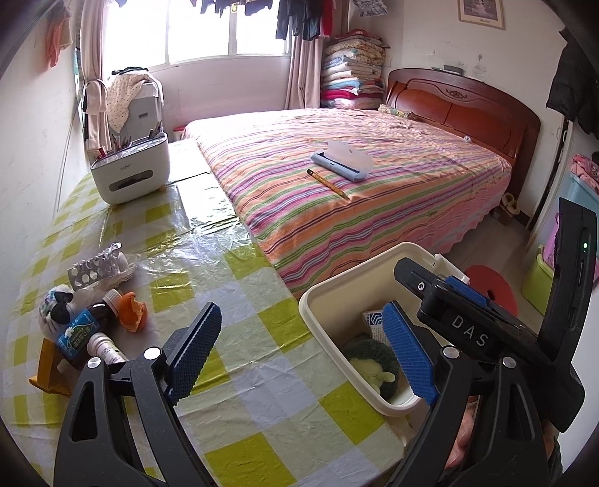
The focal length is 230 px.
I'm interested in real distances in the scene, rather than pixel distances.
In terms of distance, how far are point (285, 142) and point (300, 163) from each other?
9.26 inches

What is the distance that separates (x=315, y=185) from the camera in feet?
1.541

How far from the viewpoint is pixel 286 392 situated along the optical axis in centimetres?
17.5

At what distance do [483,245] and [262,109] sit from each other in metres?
2.749

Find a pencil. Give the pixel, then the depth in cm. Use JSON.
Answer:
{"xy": [326, 184], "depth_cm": 47.2}

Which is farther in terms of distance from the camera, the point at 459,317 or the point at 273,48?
the point at 273,48

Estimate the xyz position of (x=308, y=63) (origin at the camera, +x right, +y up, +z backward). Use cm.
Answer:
(9.4, 222.6, -217.1)

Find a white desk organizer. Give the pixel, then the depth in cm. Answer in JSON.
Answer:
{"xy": [129, 174], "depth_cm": 38.4}

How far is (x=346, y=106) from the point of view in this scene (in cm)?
222.5

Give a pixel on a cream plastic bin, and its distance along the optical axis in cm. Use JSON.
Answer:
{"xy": [330, 296], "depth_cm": 27.4}

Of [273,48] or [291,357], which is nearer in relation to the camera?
[291,357]

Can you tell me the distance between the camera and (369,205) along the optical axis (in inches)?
17.76

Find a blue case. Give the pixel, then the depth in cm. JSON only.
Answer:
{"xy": [337, 165], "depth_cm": 50.9}

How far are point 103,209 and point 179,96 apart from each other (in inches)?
91.54

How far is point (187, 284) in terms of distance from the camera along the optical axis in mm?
266

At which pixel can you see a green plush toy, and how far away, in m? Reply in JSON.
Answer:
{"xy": [374, 371], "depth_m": 0.268}

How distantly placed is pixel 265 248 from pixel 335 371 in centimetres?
23.4

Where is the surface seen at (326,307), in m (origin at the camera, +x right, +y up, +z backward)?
(0.032, -0.076, -0.278)

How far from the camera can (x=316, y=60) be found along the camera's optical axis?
7.022 ft

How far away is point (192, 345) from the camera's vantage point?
0.271 feet

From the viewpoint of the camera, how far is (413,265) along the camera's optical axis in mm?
151

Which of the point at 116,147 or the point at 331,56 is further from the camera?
the point at 331,56

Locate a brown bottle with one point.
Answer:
(84, 330)
